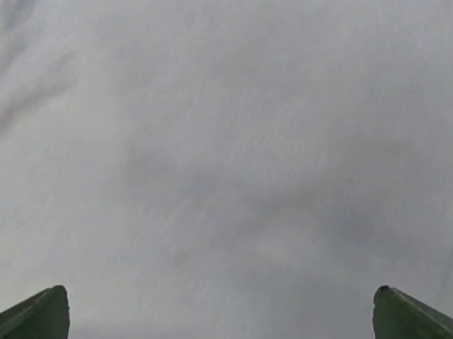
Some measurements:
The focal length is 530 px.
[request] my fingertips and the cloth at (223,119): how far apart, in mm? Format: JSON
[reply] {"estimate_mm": 94}
